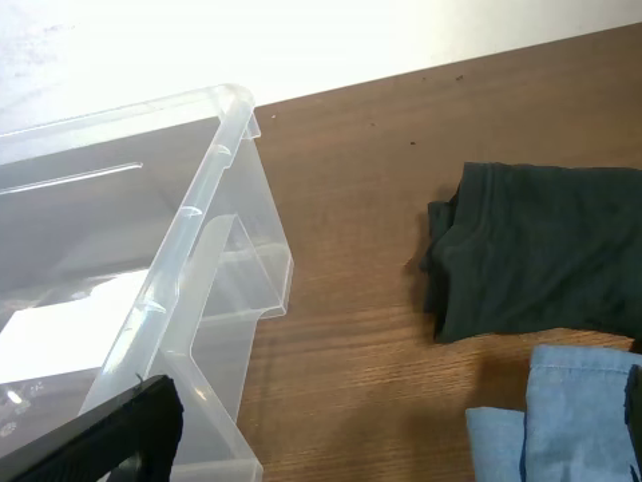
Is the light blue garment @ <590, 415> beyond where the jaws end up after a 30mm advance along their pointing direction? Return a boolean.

True

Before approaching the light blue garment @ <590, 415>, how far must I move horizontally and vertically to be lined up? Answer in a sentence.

Adjust 85mm right and 70mm down.

